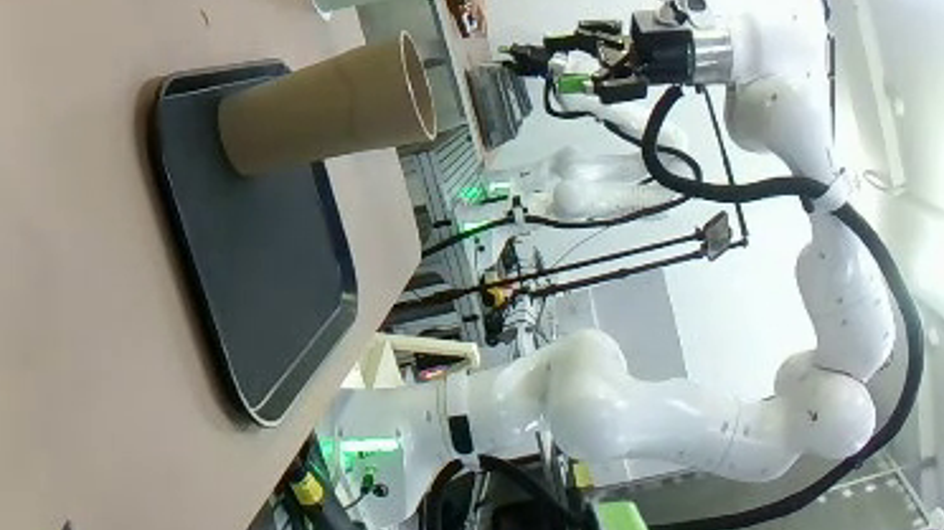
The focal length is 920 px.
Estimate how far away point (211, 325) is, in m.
0.61
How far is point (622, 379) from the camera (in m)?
1.07
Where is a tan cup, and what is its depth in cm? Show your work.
Pixel: (364, 100)
Opposite edges: (315, 64), (334, 156)
Size in the image = √((334 − 315)² + (156 − 64)²) = 94 px
True size ≈ 7.1 cm
Depth = focal length × true size ÷ size in the image = 920 × 7.1 ÷ 94 = 69.5 cm
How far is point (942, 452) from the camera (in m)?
3.65
